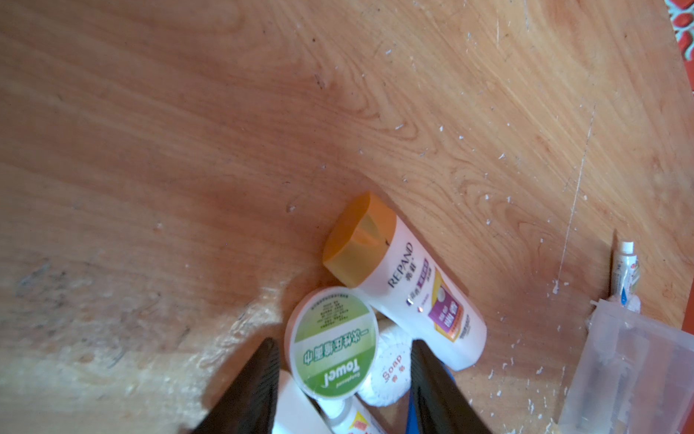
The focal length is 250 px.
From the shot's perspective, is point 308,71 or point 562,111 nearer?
point 308,71

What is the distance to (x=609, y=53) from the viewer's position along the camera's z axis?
24.4cm

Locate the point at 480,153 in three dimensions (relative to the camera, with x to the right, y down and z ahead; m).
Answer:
(0.093, -0.041, 0.172)

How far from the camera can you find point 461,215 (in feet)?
0.558

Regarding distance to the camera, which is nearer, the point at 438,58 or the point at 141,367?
the point at 141,367

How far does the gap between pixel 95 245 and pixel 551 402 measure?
1.273 feet

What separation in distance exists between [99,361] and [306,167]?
10.3 centimetres

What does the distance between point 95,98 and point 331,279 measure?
11.2cm

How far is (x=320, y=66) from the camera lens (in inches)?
4.54

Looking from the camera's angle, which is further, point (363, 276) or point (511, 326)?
point (511, 326)

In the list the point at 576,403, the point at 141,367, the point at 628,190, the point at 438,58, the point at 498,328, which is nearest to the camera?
the point at 141,367

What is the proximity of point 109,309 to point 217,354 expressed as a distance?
0.043 meters

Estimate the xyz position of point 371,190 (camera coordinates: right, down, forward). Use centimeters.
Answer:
(1.3, -1.4, 13.5)

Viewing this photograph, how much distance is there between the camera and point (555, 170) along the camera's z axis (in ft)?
0.722

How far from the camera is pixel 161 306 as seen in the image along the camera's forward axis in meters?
0.098

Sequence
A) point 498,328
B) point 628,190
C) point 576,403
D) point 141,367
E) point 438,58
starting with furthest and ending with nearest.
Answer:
point 628,190, point 576,403, point 498,328, point 438,58, point 141,367

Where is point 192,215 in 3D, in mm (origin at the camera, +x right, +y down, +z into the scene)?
(-61, -1, 99)

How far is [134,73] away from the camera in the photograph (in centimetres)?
8.6

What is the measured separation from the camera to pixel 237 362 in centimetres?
11.3

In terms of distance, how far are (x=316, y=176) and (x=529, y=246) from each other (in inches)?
7.79

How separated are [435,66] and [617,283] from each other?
1.128 feet

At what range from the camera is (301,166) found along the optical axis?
0.117 metres

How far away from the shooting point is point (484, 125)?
6.75 inches
